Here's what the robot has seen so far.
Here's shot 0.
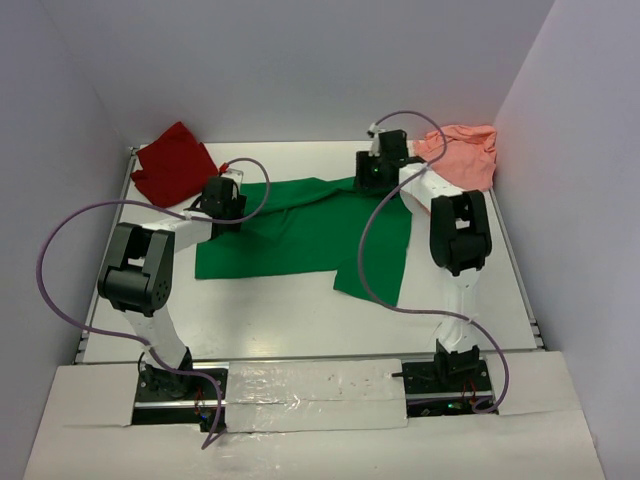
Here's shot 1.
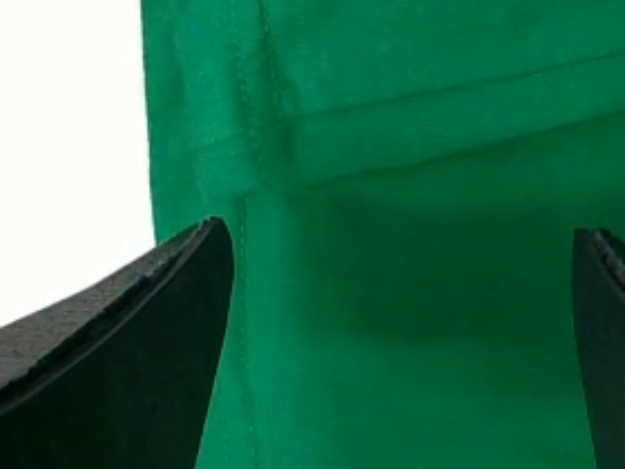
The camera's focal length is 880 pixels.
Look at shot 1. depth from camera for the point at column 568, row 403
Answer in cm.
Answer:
Depth: 16.9 centimeters.
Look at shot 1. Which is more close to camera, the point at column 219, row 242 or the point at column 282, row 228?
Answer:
The point at column 219, row 242 is closest.
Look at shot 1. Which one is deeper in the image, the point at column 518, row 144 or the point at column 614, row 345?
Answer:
The more distant is the point at column 518, row 144.
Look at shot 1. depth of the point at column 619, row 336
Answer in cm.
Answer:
Looks like 11.2 centimeters.
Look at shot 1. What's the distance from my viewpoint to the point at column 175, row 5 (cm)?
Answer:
I'd estimate 18.3 centimeters.
